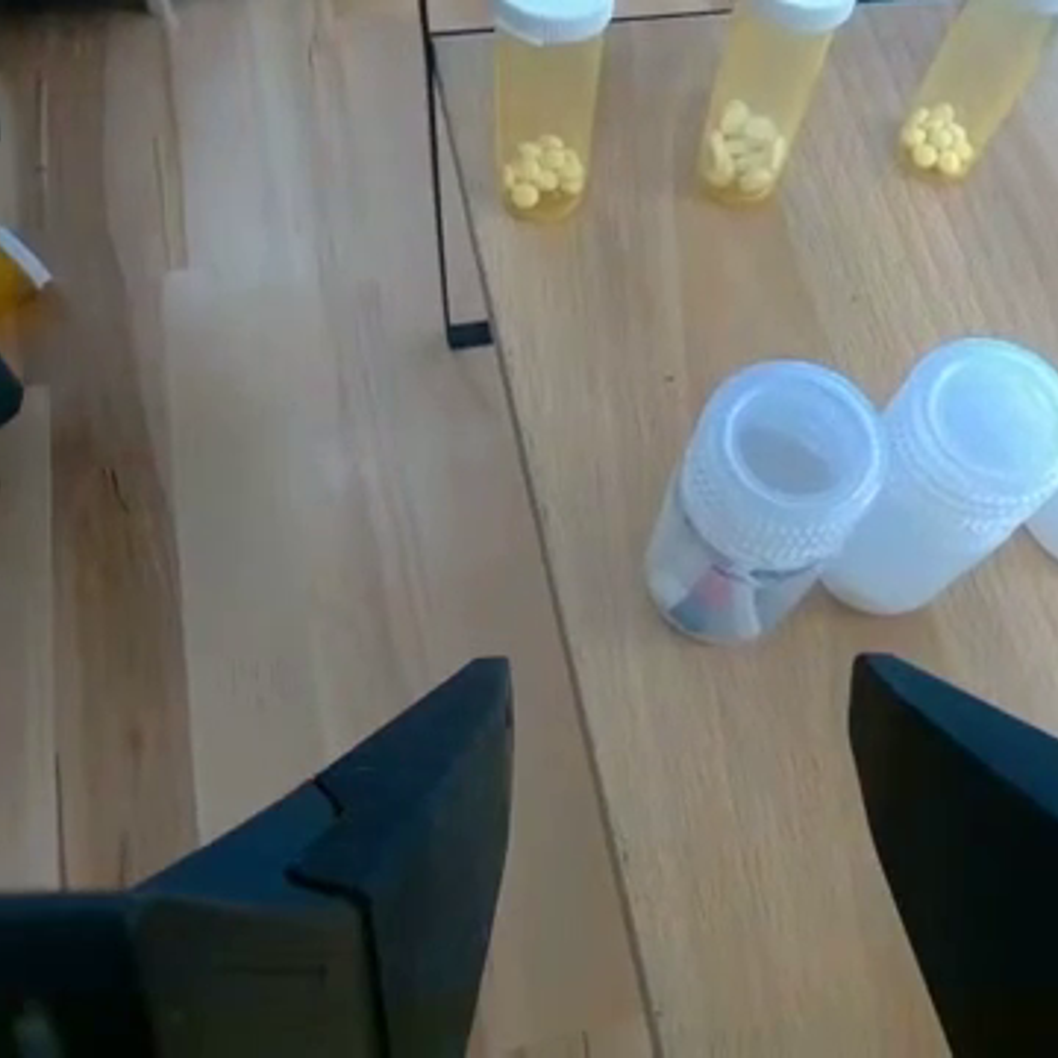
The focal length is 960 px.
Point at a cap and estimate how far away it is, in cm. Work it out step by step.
Position in the image: (786, 459)
Opposite edges: (735, 561), (830, 371)
Apparent size = √((830 − 735)² + (561 − 371)²) = 212 px
Real size ≈ 3.5 cm
Distance from the camera = focal length × real size / apparent size = 960 × 3.5 / 212 = 15.8 cm
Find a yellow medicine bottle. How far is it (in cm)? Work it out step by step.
Position in the image: (539, 98)
Opposite edges: (498, 110), (595, 110)
Apparent size = 595 − 498 = 97 px
Real size ≈ 2.2 cm
Distance from the camera = focal length × real size / apparent size = 960 × 2.2 / 97 = 21.8 cm
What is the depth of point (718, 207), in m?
0.252
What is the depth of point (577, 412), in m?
0.222
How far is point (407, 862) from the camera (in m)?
0.065
